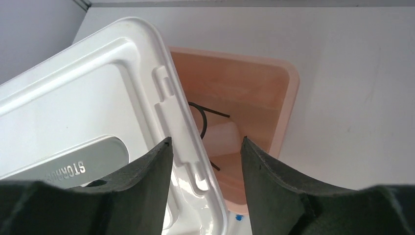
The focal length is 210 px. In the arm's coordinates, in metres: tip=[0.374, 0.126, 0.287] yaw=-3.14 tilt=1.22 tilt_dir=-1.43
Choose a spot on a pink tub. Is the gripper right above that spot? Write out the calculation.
Pink tub: at (266, 93)
Going straight down, the gripper lands at: (259, 167)
Error right in the picture ≈ 0.026 m
Error up in the picture ≈ 0.132 m
Picture right, in the arm's axes = (cos(yaw), sin(yaw)) = (cos(-3.14), sin(-3.14)) = (-1.000, -0.002)
Picture up, in the arm's axes = (-sin(yaw), cos(yaw)) = (0.002, -1.000)
Move = error right × picture right + error up × picture up = 0.026 × (-1.000, -0.002) + 0.132 × (0.002, -1.000) = (-0.026, -0.132) m
New position = tip + move = (0.374, 0.126) + (-0.026, -0.132) = (0.348, -0.006) m
Length of the move = √((-0.026)² + (-0.132)²) = 0.135 m
Lined up (within 0.02 m)? 0.135 ≥ 0.02, so no
